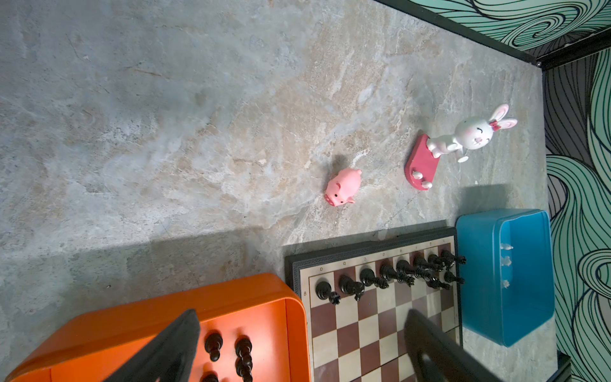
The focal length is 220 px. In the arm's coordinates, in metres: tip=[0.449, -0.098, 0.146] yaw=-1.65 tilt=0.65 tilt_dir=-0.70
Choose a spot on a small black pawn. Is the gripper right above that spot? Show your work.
Small black pawn: at (370, 280)
Where the gripper would land: (245, 256)
Gap right in the picture ≈ 0.138 m
Gap up in the picture ≈ -0.033 m
Picture right, in the arm's axes = (cos(yaw), sin(yaw)) = (cos(-1.65), sin(-1.65)) = (-0.079, -0.997)
Picture up, in the arm's axes = (-sin(yaw), cos(yaw)) = (0.997, -0.079)
Move = gap right · picture right + gap up · picture up = 0.138 · (-0.079, -0.997) + (-0.033) · (0.997, -0.079) = (-0.044, -0.135) m
Target = tip + move = (0.449, -0.098) + (-0.044, -0.135) = (0.405, -0.233) m
Length of the move = √((-0.044)² + (-0.135)²) = 0.142 m
Lined up (within 0.02 m)? 0.142 ≥ 0.02, so no
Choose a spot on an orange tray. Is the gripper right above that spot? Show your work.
Orange tray: at (100, 343)
Where the gripper would land: (245, 256)
Gap right in the picture ≈ -0.095 m
Gap up in the picture ≈ -0.030 m
Picture right, in the arm's axes = (cos(yaw), sin(yaw)) = (cos(-1.65), sin(-1.65)) = (-0.079, -0.997)
Picture up, in the arm's axes = (-sin(yaw), cos(yaw)) = (0.997, -0.079)
Move = gap right · picture right + gap up · picture up = -0.095 · (-0.079, -0.997) + (-0.030) · (0.997, -0.079) = (-0.022, 0.097) m
Target = tip + move = (0.449, -0.098) + (-0.022, 0.097) = (0.427, -0.001) m
Length of the move = √((-0.022)² + 0.097²) = 0.099 m
Lined up (within 0.02 m)? 0.099 ≥ 0.02, so no
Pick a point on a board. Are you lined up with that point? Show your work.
Board: at (355, 332)
Where the gripper would land: (245, 256)
Gap right in the picture ≈ 0.127 m
Gap up in the picture ≈ -0.091 m
Picture right, in the arm's axes = (cos(yaw), sin(yaw)) = (cos(-1.65), sin(-1.65)) = (-0.079, -0.997)
Picture up, in the arm's axes = (-sin(yaw), cos(yaw)) = (0.997, -0.079)
Move = gap right · picture right + gap up · picture up = 0.127 · (-0.079, -0.997) + (-0.091) · (0.997, -0.079) = (-0.101, -0.119) m
Target = tip + move = (0.449, -0.098) + (-0.101, -0.119) = (0.348, -0.217) m
Length of the move = √((-0.101)² + (-0.119)²) = 0.156 m
Lined up (within 0.02 m)? 0.156 ≥ 0.02, so no
